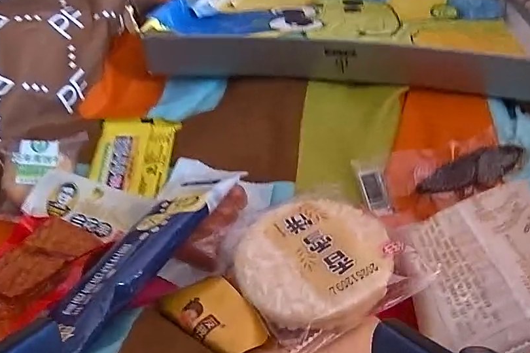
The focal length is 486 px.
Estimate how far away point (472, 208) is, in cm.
23.6
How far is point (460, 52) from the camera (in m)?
0.30
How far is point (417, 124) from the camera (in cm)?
31.3
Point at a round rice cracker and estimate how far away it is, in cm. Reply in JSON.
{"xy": [314, 266], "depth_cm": 20.7}
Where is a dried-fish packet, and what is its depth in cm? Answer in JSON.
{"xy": [455, 167], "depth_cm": 28.2}
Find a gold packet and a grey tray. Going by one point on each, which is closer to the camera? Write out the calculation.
Gold packet: at (215, 319), depth ≈ 20.6 cm
Grey tray: at (350, 60), depth ≈ 33.5 cm
Depths: 20.6 < 33.5
Closer to the camera: gold packet
